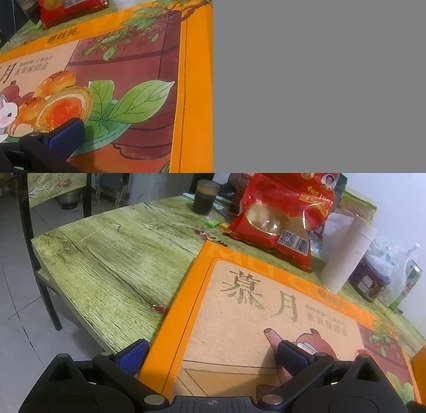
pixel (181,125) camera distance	4.6 inches
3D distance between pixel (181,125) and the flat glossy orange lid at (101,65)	3.6 inches
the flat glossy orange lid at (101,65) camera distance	7.4 inches
